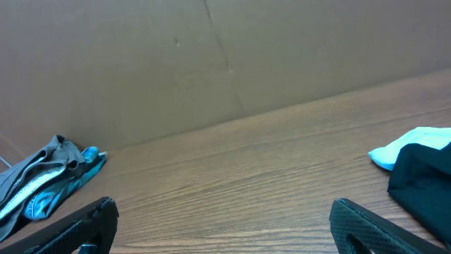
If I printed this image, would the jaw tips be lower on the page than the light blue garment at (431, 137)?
Yes.
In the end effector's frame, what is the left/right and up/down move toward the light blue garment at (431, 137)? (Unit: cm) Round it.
30 cm to the right; 8 cm down.
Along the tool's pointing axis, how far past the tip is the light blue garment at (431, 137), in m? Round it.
About 0.22 m.
